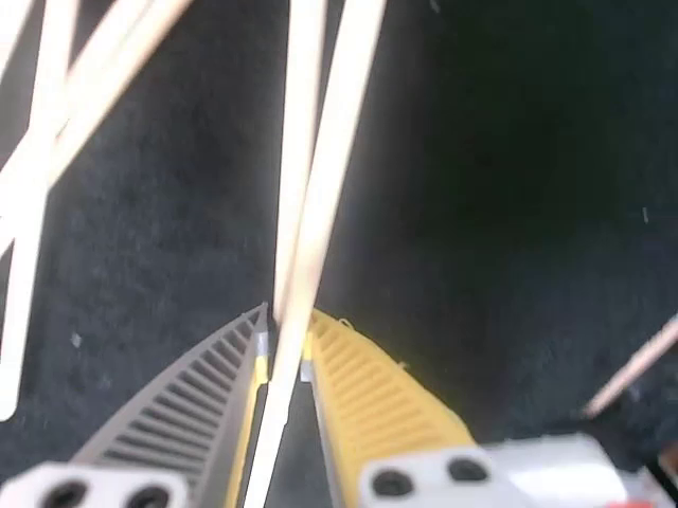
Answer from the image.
Operator: The spot at 672,235 or the spot at 131,479: which one is farther away from the camera?
Robot: the spot at 672,235
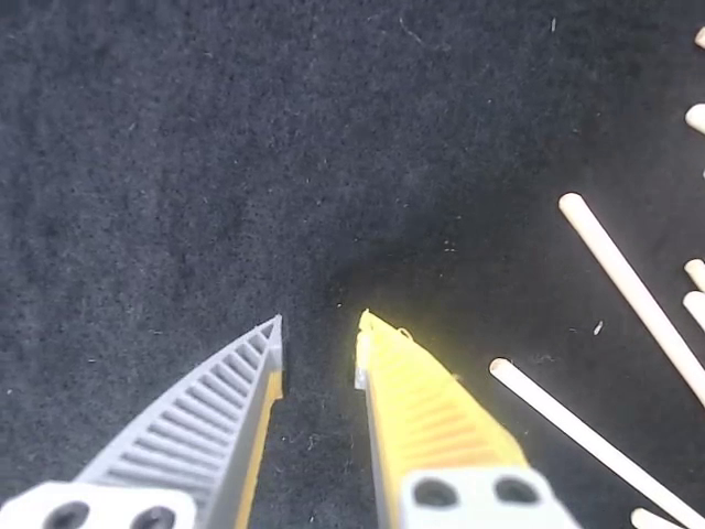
Operator: The spot at 465,412 or the spot at 216,274: which one is farther away from the camera?
Robot: the spot at 216,274
